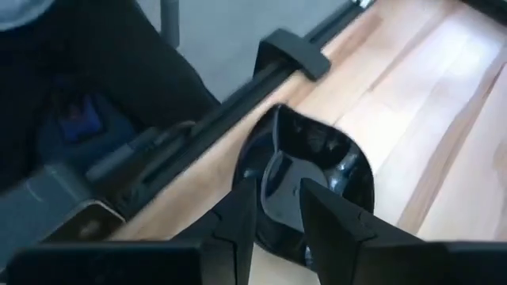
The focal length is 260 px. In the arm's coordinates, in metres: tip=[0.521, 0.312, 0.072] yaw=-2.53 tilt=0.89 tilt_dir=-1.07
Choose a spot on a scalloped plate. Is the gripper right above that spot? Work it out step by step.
Scalloped plate: at (317, 169)
Going straight down, the gripper lands at: (266, 207)
Offset right in the picture ≈ 0.030 m
Offset up in the picture ≈ 0.023 m
Picture right, in the arm's axes = (cos(yaw), sin(yaw)) = (cos(-2.53), sin(-2.53)) = (-0.819, -0.574)
Picture up, in the arm's axes = (-sin(yaw), cos(yaw)) = (0.574, -0.819)
Move = offset right · picture right + offset up · picture up = 0.030 · (-0.819, -0.574) + 0.023 · (0.574, -0.819) = (-0.011, -0.036) m
Goal = tip + move = (0.521, 0.312) + (-0.011, -0.036) = (0.510, 0.276) m
Distance to move = √((-0.011)² + (-0.036)²) = 0.038 m
Lined up (within 0.02 m)? 0.038 ≥ 0.02, so no
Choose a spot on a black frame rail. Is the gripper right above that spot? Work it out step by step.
Black frame rail: at (238, 112)
Going straight down, the gripper lands at: (266, 207)
Offset right in the picture ≈ -0.016 m
Offset up in the picture ≈ 0.076 m
Picture right, in the arm's axes = (cos(yaw), sin(yaw)) = (cos(-2.53), sin(-2.53)) = (-0.819, -0.574)
Picture up, in the arm's axes = (-sin(yaw), cos(yaw)) = (0.574, -0.819)
Move = offset right · picture right + offset up · picture up = -0.016 · (-0.819, -0.574) + 0.076 · (0.574, -0.819) = (0.057, -0.053) m
Goal = tip + move = (0.521, 0.312) + (0.057, -0.053) = (0.578, 0.259) m
Distance to move = √(0.057² + (-0.053)²) = 0.078 m
Lined up (within 0.02 m)? 0.078 ≥ 0.02, so no
